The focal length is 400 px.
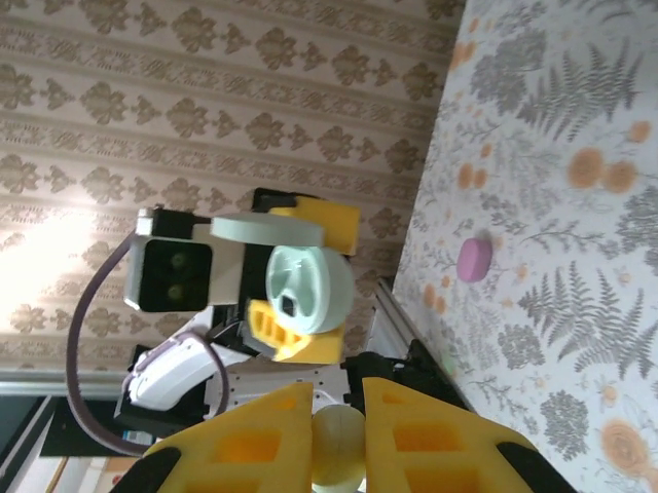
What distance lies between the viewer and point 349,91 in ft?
2.425

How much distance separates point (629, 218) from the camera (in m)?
0.342

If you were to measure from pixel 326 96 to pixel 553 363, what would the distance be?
1.857 ft

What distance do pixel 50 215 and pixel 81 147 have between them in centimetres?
13.9

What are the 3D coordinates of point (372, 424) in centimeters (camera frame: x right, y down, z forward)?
(0.7, 3.1, 6.9)

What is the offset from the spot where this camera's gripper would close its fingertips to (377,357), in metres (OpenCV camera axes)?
(0.066, 0.128, 0.493)

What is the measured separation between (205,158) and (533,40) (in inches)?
21.49

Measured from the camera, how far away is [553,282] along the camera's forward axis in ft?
1.362

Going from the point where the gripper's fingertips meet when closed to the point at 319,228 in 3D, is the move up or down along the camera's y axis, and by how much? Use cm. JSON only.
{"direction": "up", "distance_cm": 4.3}

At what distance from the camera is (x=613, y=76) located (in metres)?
0.372

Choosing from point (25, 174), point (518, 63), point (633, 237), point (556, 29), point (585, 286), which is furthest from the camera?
point (25, 174)

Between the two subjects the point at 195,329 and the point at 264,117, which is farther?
the point at 264,117

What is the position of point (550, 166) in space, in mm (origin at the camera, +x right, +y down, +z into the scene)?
(240, -87, 437)

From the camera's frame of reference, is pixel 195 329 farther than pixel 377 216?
No

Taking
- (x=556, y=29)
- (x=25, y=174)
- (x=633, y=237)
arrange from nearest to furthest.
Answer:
(x=633, y=237), (x=556, y=29), (x=25, y=174)

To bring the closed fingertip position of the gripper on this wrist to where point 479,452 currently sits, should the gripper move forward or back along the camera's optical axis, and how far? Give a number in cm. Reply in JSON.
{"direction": "back", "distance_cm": 3.3}

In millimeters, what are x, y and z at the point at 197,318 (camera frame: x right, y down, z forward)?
(-139, 75, 415)

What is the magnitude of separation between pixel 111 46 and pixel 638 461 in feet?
2.765

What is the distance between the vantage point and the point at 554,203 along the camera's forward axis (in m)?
0.425

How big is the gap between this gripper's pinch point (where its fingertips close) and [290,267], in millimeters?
102

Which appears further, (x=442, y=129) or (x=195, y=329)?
(x=442, y=129)

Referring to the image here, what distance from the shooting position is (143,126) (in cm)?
69.4

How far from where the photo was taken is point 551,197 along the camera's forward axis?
43.1 centimetres

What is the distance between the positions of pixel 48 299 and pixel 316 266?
813 mm

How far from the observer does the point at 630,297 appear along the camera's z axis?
13.12 inches

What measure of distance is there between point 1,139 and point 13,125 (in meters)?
0.031

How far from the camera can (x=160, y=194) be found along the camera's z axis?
0.740m
